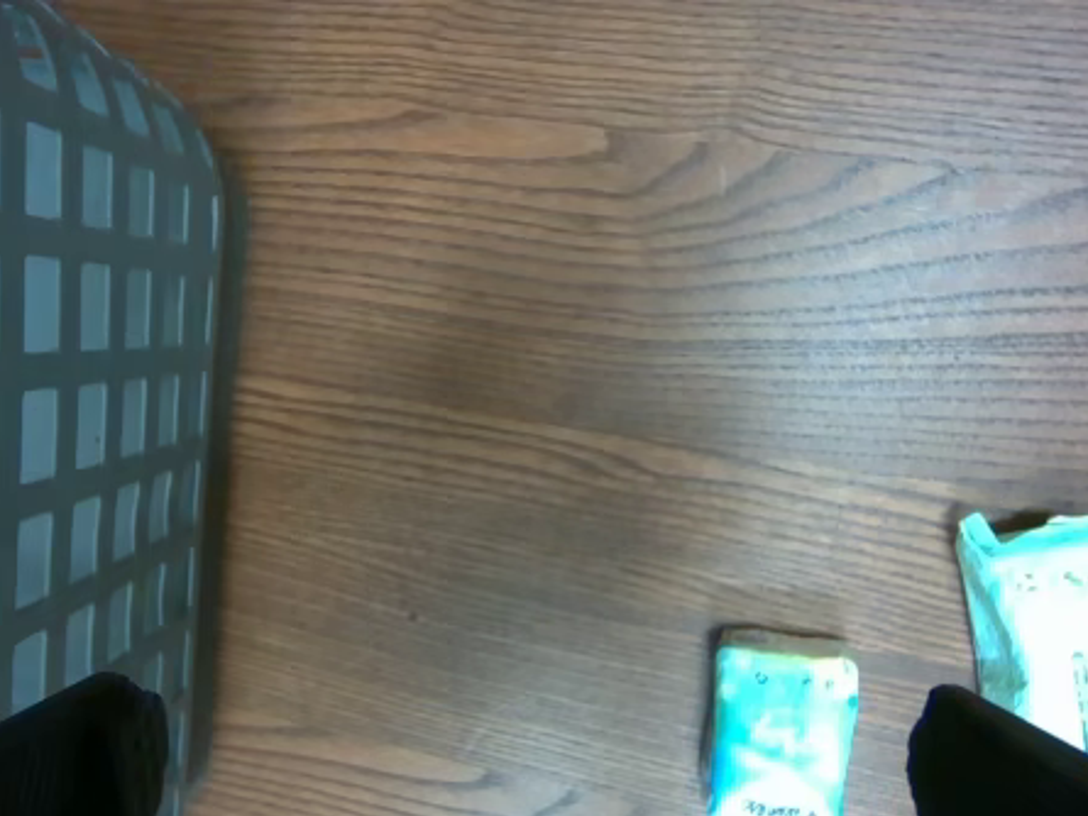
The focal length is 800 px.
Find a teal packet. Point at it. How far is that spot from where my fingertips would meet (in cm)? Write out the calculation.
Where the fingertips would meet: pixel (520, 722), depth: about 9.5 cm
Teal packet: pixel (783, 712), depth: about 30.5 cm
Ahead = object depth - fingertip depth = 30.5 - 9.5 = 21.0 cm
Right of the fingertips: about 9.9 cm
Down from the fingertips: about 7.1 cm
Total distance = sqrt(ahead^2 + right^2 + down^2) = sqrt(21.0^2 + 9.9^2 + 7.1^2) = 24.3 cm
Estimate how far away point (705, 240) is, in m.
0.316
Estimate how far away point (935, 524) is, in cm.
31.4
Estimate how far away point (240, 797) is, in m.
0.388
